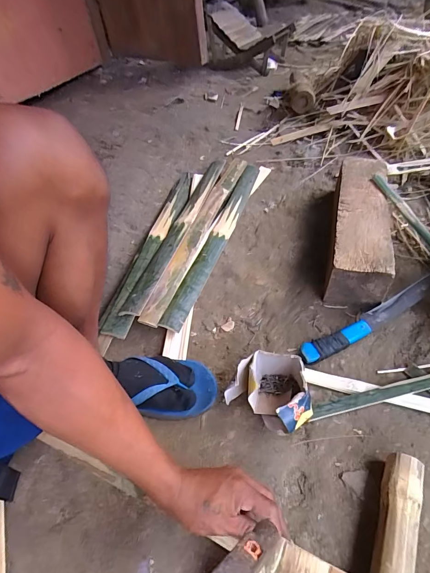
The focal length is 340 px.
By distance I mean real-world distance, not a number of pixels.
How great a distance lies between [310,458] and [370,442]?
0.304 ft

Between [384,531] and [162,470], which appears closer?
[162,470]

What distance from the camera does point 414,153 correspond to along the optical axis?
1.044 m

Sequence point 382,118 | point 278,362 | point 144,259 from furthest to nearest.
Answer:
1. point 382,118
2. point 144,259
3. point 278,362

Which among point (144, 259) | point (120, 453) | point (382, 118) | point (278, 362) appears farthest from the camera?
point (382, 118)

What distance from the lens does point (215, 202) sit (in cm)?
86.5

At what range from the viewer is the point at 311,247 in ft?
2.560

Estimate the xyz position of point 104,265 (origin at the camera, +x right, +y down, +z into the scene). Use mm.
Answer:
(-136, -26, 413)

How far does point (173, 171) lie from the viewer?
1.049 m

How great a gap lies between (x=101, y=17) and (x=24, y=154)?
239.7 cm

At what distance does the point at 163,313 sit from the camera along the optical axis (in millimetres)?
658

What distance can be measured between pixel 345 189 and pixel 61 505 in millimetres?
832

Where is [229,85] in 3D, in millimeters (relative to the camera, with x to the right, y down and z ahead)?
(75, -1056, 1763)

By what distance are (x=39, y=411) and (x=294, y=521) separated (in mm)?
363

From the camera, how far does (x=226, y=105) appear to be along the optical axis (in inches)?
61.78

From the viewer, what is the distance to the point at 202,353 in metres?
0.641

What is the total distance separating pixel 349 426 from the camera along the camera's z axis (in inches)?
20.50

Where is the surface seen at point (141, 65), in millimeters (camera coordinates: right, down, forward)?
(-461, -1379, 2091)

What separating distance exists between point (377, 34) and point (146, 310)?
1.371m

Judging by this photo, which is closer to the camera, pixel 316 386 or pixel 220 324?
pixel 316 386

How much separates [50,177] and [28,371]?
16.2 cm

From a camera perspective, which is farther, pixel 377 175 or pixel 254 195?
pixel 254 195

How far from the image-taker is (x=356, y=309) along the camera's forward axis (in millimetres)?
676
